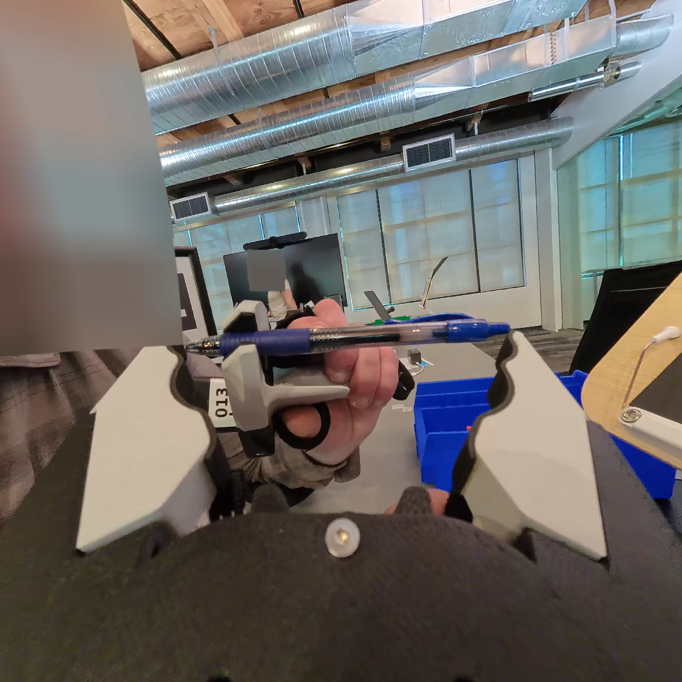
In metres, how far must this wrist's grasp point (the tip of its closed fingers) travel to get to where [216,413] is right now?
0.145

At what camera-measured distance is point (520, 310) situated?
4.848m

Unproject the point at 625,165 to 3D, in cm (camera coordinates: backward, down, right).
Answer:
(-428.5, -262.5, 425.8)

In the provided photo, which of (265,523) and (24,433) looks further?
(24,433)

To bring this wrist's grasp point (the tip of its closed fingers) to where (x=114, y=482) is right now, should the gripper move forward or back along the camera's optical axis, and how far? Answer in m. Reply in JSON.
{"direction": "back", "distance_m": 0.091}

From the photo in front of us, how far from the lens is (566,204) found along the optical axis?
13.948ft

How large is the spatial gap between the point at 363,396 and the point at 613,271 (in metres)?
1.099

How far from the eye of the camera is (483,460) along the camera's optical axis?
6.7 cm

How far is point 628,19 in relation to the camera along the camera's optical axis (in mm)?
2598

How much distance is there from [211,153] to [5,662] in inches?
159.67

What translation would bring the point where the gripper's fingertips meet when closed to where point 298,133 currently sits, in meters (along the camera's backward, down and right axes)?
(-2.851, -2.161, -0.442)

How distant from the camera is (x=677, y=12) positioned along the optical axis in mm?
2359

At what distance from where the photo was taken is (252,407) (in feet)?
0.419

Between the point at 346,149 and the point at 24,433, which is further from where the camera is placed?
the point at 346,149

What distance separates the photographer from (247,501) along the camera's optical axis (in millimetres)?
402

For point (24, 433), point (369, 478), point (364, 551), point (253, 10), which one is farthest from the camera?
point (253, 10)

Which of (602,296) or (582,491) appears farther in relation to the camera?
(602,296)

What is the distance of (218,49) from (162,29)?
0.743 m

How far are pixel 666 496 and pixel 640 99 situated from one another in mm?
4340

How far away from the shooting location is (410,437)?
0.570m

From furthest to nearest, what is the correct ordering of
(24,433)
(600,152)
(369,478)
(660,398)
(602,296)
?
(600,152) > (602,296) > (369,478) > (24,433) > (660,398)

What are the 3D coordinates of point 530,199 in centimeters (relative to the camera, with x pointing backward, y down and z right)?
(-458.1, -226.1, 302.8)

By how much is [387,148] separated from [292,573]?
533.8 cm

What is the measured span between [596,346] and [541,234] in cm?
459.7

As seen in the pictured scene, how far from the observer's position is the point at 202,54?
226.1 centimetres

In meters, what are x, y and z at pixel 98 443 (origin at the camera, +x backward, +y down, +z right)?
(-0.070, 0.025, -0.059)

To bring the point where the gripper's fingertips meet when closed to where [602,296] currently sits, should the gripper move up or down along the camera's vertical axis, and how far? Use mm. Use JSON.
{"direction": "up", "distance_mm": 125}
